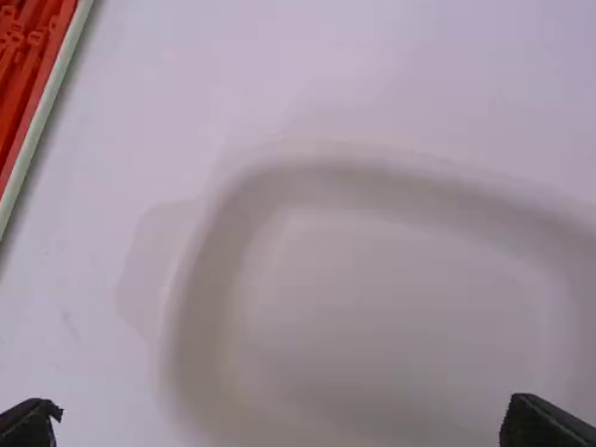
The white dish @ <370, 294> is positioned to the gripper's right.
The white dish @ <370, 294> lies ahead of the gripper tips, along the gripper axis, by 123 mm.
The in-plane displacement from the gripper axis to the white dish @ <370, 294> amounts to 43 mm right and 43 mm down.
